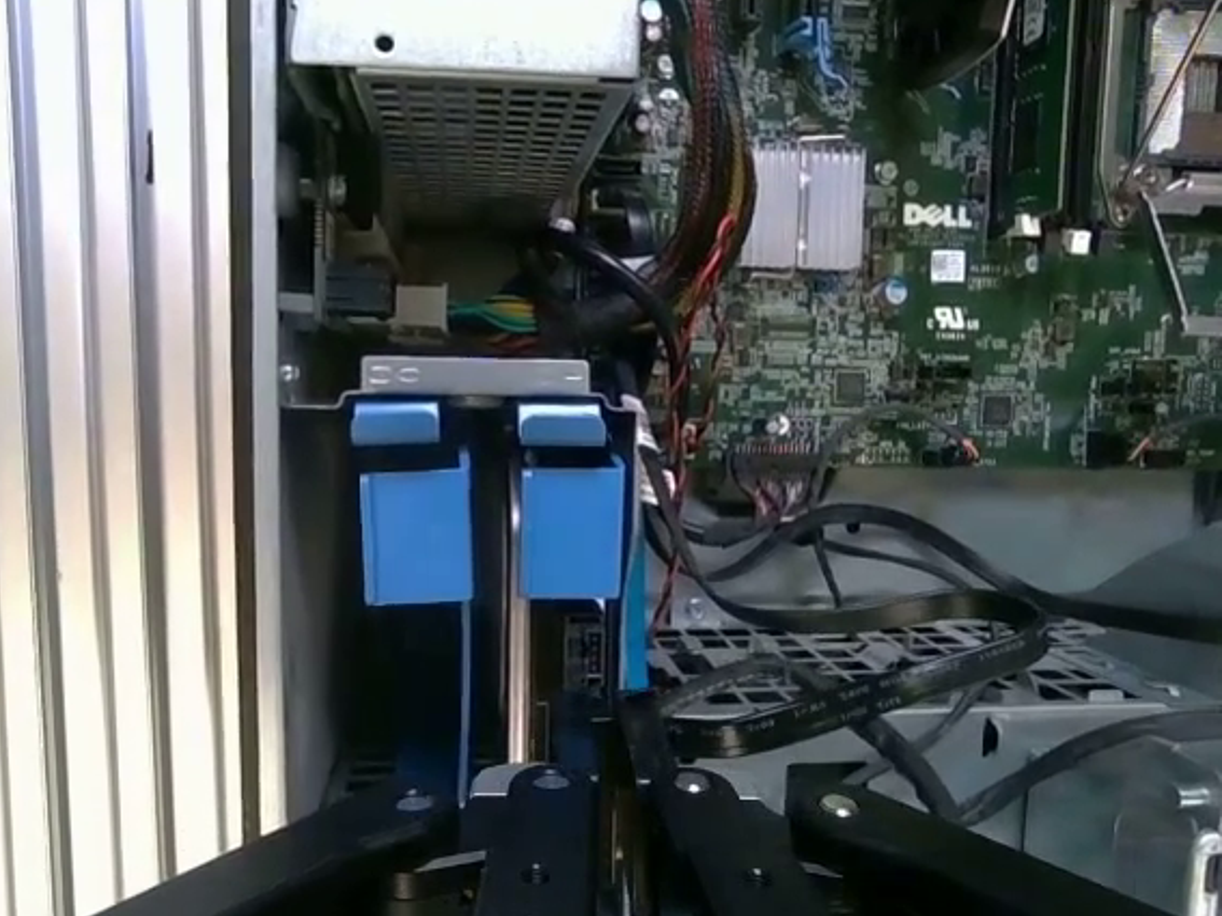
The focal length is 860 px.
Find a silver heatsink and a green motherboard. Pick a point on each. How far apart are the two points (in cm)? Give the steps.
Silver heatsink: pixel (800, 205), depth ≈ 30.0 cm
Green motherboard: pixel (983, 350), depth ≈ 31.7 cm
Gap in the image plane ≈ 8.9 cm
Depth gap = 31.7 - 30.0 = 1.7 cm
Straight-line distance = √(gap in the image plane² + depth gap²) = √(8.9² + 1.7²) = 9.1 cm
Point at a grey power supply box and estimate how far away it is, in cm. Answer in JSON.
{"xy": [468, 65], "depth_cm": 15.0}
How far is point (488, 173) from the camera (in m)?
0.219
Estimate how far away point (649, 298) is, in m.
0.229
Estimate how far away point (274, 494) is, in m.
0.152
